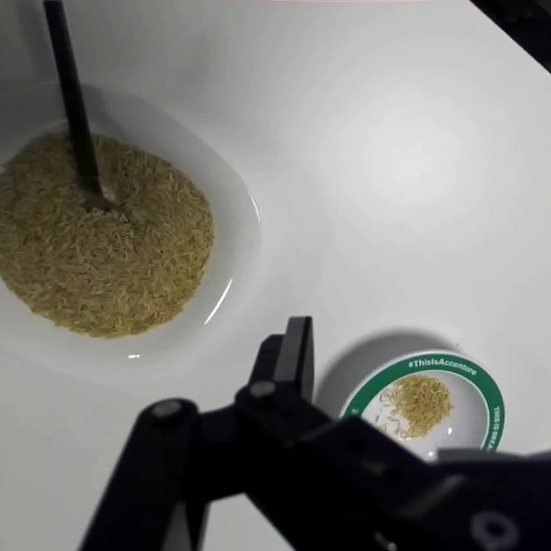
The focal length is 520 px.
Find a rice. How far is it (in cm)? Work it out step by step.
Location: (100, 268)
Endpoints: (61, 326), (132, 147)
Span in the image = sqrt((132 - 61)**2 + (326 - 147)**2) = 193 px
True span ~ 15.2 cm
Distance from the camera = focal length * true span / span in the image = 520 * 15.2 / 193 = 41.0 cm
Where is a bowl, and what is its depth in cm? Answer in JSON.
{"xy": [471, 429], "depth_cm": 51.1}
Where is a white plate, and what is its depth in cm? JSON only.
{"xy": [25, 113], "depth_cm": 35.0}
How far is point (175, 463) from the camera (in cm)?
9.3
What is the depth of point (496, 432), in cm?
50.1
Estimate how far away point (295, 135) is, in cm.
41.9
